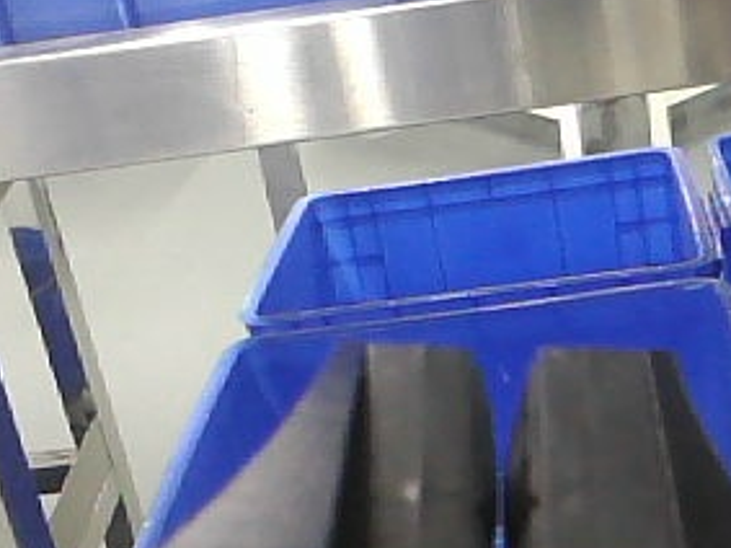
(1) Tell me the distance from the viewpoint to the spot at pixel <344, 277>. Roughly is fine. Reply in plain English.
Solution: The depth is 1402 mm.
(2) How far away does the spot at pixel <334, 78> sit from the point where this was shot? Roughly is fine. Reply in plain English.
Solution: Depth: 597 mm.
(3) What distance is the spot at pixel <685, 360> from the camera at? Roughly is fine. Reply in plain English.
Solution: Maybe 1067 mm.
(4) how far between the spot at pixel <269, 27> and the spot at pixel <344, 277>
Roughly is fine. Reply in plain English.
Solution: About 822 mm.
